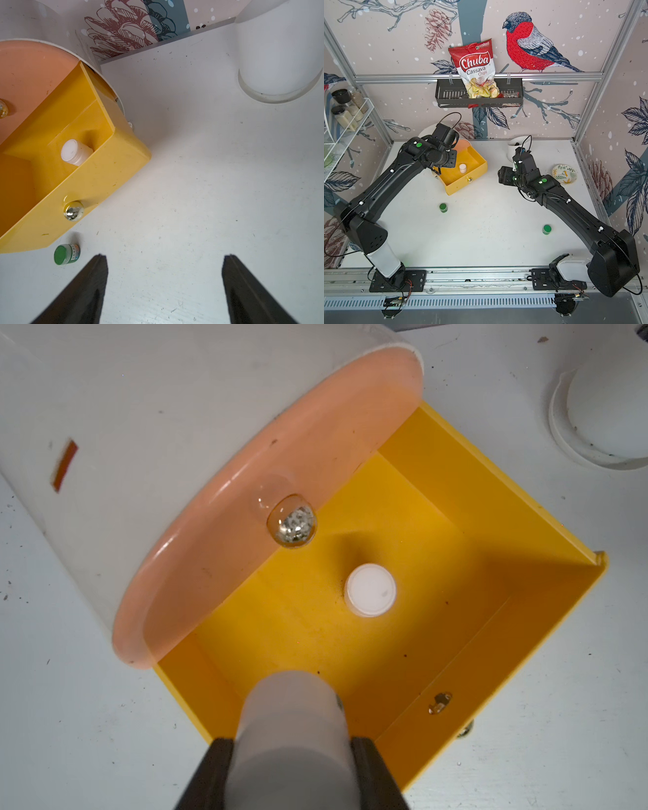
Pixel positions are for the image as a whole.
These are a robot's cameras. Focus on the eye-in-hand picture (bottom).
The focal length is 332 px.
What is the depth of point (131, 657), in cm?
15.5
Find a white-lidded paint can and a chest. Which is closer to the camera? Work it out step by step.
White-lidded paint can: pixel (293, 792), depth: about 7.2 cm
Chest: pixel (111, 403), depth: about 12.3 cm
Comparison: 7.2 < 12.3
Answer: white-lidded paint can
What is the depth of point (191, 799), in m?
0.071
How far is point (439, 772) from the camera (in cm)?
31.6
